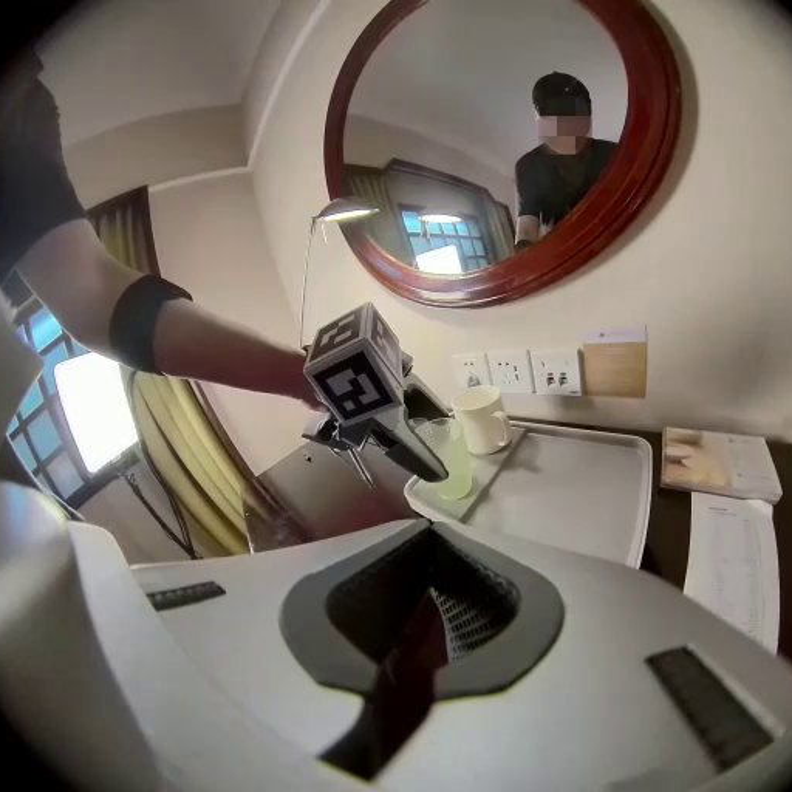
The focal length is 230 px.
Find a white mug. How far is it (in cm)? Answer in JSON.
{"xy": [480, 413], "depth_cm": 34.1}
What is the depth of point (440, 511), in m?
0.306
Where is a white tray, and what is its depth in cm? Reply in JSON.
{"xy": [566, 488], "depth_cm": 27.1}
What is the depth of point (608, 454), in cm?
28.8
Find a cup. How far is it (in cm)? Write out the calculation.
Position in the image: (443, 435)
Edges: (434, 421), (459, 496)
Size in pixels = sqrt((459 - 434)**2 + (496 - 421)**2) = 79 px
Actual size ~ 11.1 cm
Depth = focal length * actual size / size in pixels = 230 * 11.1 / 79 = 32.3 cm
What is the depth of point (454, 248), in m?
0.401
